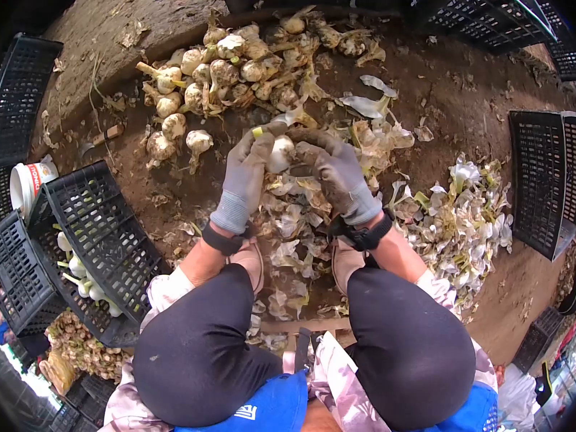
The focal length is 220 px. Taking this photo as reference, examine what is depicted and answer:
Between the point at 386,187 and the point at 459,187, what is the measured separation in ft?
0.711

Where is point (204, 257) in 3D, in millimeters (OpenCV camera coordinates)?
(-114, 56, 285)

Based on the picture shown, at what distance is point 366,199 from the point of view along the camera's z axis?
27.2 centimetres

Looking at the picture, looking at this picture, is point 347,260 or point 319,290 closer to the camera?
point 347,260

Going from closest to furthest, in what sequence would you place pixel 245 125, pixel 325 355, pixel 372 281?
pixel 325 355 < pixel 372 281 < pixel 245 125

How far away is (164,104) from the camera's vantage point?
347 millimetres

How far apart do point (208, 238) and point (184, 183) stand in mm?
252

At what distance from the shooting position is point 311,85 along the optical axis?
0.358 m

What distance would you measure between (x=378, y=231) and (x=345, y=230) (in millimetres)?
61

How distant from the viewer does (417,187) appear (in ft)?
1.539

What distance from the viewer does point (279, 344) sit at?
0.576m

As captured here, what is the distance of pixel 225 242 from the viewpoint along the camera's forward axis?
0.295 metres

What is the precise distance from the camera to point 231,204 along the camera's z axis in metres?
0.276

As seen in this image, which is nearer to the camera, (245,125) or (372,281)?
(372,281)

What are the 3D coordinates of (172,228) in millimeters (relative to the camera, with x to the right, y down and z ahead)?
(-309, 33, 535)

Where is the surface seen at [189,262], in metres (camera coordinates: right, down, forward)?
(-0.139, 0.066, 0.287)

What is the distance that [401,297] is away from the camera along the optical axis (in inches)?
7.40

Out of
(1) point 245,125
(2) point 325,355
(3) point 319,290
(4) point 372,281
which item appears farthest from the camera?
(3) point 319,290

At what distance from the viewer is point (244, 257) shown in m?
0.484

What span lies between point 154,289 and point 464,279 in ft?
2.308

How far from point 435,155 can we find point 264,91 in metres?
0.412

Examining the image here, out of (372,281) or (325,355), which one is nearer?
(325,355)

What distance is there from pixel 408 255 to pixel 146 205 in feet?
1.957
